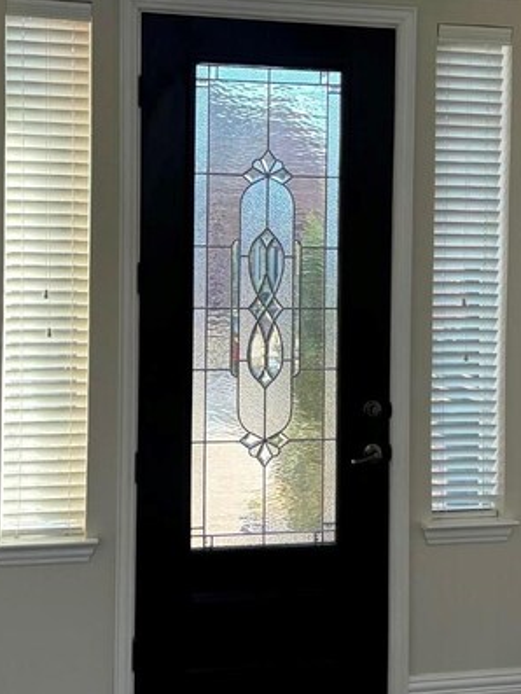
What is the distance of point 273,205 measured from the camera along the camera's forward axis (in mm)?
3850

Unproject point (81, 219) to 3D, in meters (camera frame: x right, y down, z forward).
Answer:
(-0.59, -0.42, 3.70)

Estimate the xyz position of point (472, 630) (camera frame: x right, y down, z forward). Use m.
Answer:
(0.75, 1.00, 4.13)

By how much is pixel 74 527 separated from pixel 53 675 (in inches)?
19.1

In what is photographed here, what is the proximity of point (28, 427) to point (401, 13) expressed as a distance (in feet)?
6.19

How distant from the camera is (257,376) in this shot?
387 cm

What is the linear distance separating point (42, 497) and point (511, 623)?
174 cm

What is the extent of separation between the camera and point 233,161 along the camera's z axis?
3.80 meters

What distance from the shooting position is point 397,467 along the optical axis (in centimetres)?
400

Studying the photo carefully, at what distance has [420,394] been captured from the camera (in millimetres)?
4018

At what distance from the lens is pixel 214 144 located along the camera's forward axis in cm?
378

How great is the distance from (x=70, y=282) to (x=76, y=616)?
109cm

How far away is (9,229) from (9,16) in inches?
26.9

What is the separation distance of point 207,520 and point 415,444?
0.77 metres

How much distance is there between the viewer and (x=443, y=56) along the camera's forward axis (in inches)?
157

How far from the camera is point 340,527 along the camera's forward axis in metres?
3.99

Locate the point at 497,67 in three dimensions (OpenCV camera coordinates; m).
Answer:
(0.84, -1.00, 4.05)

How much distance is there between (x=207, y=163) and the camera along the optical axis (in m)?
3.78
